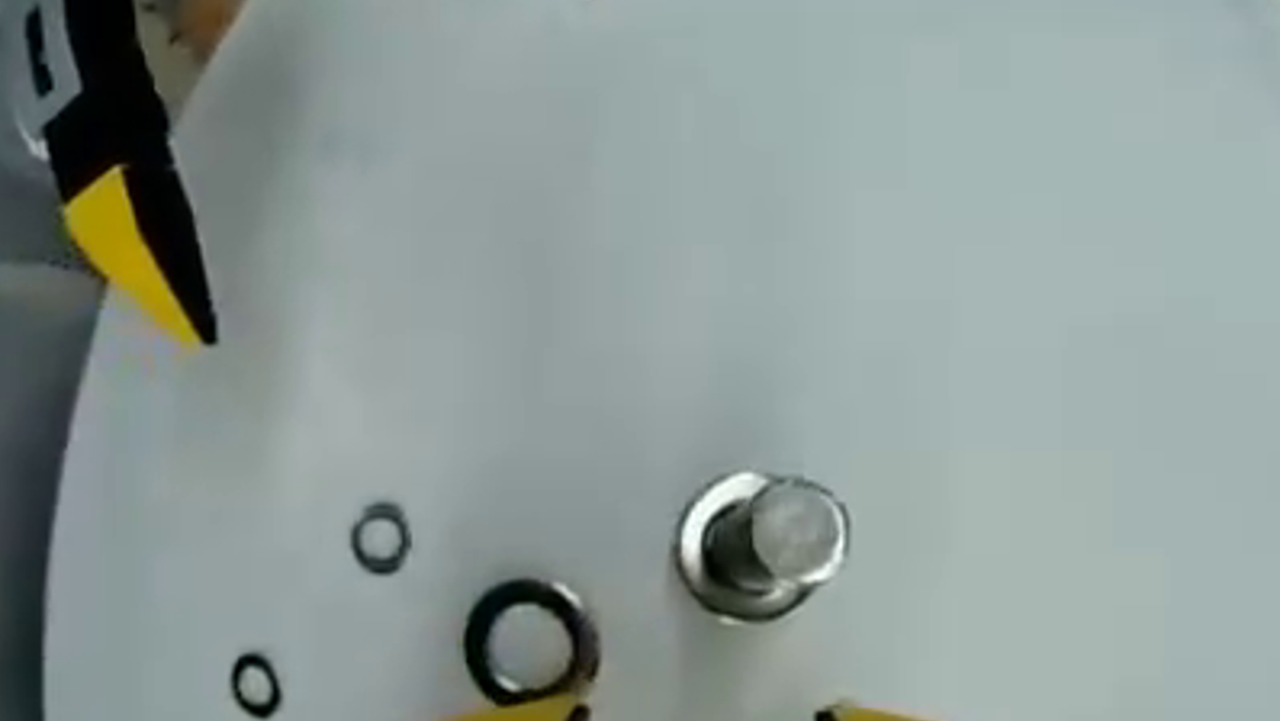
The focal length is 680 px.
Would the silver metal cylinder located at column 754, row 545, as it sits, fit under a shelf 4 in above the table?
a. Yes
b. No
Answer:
a
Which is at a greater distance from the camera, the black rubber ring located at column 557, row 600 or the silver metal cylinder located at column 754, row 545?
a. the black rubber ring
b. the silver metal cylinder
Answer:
a
